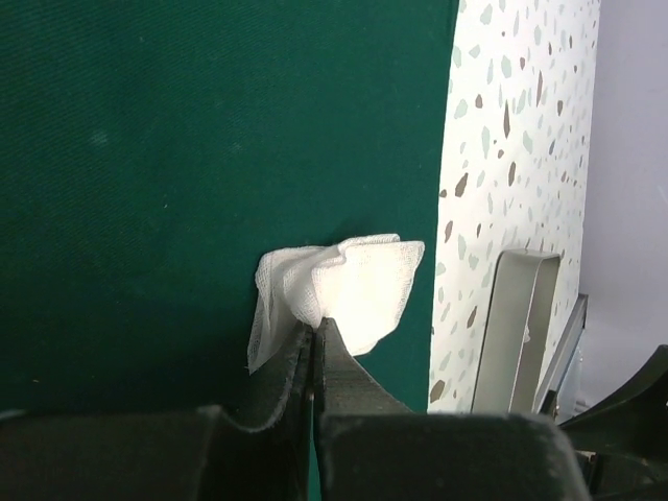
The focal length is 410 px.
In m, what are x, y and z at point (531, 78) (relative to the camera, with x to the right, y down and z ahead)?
(0.149, -0.137, 0.315)

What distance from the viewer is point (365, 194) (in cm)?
17.2

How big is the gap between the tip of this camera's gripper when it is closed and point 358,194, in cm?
5.5

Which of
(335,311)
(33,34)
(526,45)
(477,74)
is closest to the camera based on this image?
(33,34)

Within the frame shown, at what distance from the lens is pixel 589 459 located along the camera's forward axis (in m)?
0.513

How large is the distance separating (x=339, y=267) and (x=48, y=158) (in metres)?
0.089

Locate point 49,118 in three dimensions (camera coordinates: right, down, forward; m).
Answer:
(-0.060, -0.028, 0.083)

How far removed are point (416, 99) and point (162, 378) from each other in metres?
0.156

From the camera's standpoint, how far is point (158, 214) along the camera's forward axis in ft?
0.342

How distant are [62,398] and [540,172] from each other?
1.293 feet

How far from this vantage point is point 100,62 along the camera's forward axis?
0.289ft

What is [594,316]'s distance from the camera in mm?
714

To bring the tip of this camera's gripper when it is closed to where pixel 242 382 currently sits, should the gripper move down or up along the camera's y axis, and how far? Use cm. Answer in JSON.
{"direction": "down", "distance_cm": 1.9}

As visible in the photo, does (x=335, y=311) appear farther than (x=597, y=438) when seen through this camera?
No

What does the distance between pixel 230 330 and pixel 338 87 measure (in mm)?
93

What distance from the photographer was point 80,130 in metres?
0.088

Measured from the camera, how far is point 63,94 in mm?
84

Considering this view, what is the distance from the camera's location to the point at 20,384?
0.287ft

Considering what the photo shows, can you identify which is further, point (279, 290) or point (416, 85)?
point (416, 85)

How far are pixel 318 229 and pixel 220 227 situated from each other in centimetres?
4.3

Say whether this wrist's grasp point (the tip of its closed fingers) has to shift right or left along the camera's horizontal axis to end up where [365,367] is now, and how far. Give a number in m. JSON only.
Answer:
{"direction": "right", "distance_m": 0.020}

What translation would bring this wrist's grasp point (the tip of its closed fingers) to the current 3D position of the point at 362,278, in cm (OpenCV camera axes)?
(1.7, -1.5, 0.7)

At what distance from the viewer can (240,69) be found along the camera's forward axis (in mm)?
115

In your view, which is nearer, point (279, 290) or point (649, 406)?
point (279, 290)

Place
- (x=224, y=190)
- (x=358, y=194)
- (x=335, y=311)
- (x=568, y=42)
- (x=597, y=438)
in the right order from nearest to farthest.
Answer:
(x=224, y=190)
(x=335, y=311)
(x=358, y=194)
(x=597, y=438)
(x=568, y=42)

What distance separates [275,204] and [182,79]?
46 millimetres

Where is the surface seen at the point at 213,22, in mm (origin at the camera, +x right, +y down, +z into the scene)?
(-34, -61, 106)
